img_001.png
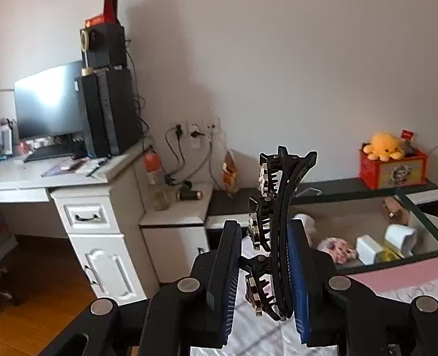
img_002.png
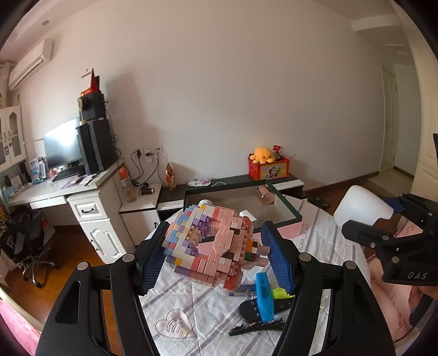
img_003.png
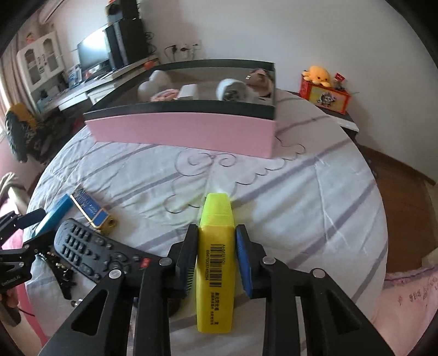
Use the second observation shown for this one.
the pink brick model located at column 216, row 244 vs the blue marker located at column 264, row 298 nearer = The pink brick model
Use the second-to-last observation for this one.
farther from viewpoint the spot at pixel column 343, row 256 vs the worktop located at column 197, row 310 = The spot at pixel column 343, row 256
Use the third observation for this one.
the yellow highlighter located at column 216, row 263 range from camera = 0.09 m
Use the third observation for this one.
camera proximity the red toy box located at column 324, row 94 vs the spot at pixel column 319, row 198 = The spot at pixel column 319, row 198
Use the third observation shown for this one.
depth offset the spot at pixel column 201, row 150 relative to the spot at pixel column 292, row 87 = -0.79 m
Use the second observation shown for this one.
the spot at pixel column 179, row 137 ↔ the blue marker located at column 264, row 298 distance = 1.29 m
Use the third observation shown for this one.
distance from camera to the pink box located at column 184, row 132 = 0.17 m
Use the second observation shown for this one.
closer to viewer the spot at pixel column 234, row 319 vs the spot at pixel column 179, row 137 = The spot at pixel column 234, row 319
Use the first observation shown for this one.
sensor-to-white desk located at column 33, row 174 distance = 1.13 m
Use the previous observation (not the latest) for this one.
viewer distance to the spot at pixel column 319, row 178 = 1.74 m
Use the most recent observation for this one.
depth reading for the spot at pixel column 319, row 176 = 0.14 m
